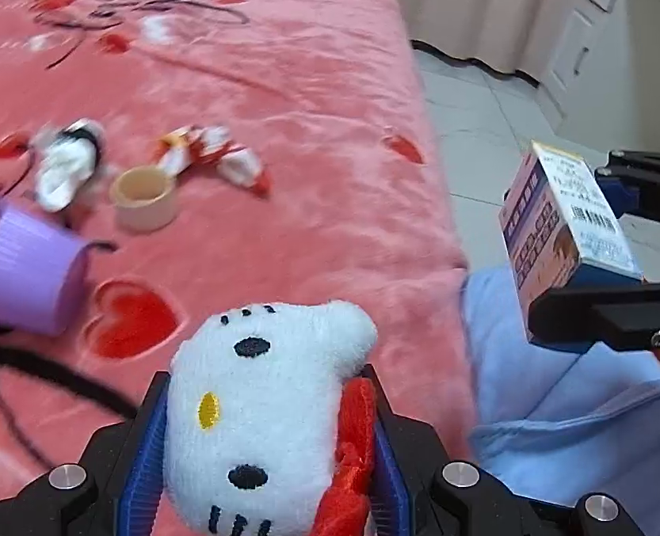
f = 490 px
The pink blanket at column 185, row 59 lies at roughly 0.47 metres from the camera.
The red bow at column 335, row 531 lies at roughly 0.08 metres from the camera.
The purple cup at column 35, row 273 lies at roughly 0.21 metres from the camera.
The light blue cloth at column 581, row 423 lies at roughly 0.24 metres from the camera.
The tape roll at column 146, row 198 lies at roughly 0.31 metres from the camera.
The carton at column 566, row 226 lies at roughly 0.13 metres from the camera.
